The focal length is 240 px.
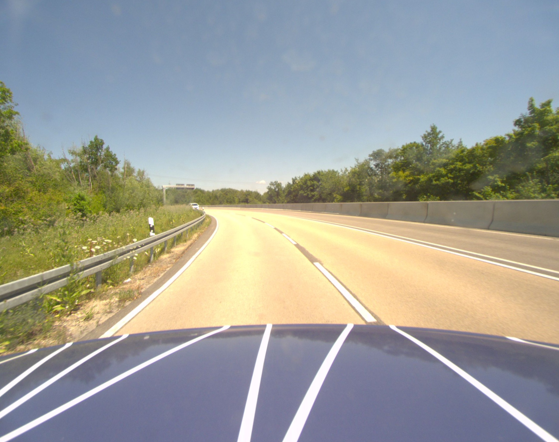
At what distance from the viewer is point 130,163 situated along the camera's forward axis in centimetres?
5282

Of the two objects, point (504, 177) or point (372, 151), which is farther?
point (372, 151)

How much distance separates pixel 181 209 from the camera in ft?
70.6

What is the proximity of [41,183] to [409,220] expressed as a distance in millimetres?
28716

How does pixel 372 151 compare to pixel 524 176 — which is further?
pixel 372 151

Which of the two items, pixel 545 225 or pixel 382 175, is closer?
pixel 545 225

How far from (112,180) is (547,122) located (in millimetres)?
37162

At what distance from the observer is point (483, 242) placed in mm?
8124

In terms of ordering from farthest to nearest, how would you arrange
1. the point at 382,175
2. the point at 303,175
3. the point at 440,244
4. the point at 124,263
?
1. the point at 303,175
2. the point at 382,175
3. the point at 440,244
4. the point at 124,263

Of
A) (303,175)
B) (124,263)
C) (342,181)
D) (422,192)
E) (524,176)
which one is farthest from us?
(303,175)

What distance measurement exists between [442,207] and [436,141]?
16574 mm

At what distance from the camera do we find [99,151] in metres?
36.6

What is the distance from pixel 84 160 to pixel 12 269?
144ft

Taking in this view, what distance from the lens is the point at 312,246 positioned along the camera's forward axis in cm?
895

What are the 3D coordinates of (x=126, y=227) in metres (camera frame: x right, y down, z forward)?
(-7.43, 0.32, 11.34)

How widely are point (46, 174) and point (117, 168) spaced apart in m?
20.8

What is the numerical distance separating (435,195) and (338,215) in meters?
8.92

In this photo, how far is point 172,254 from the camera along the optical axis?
8.97 metres

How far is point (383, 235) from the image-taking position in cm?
1054

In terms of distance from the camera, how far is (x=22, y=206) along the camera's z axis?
40.3 feet

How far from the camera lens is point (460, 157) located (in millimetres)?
20689

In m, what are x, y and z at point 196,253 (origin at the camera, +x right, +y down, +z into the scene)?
(-3.05, 1.17, 8.73)

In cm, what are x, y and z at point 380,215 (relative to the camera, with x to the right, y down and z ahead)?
(732, -46, 1773)
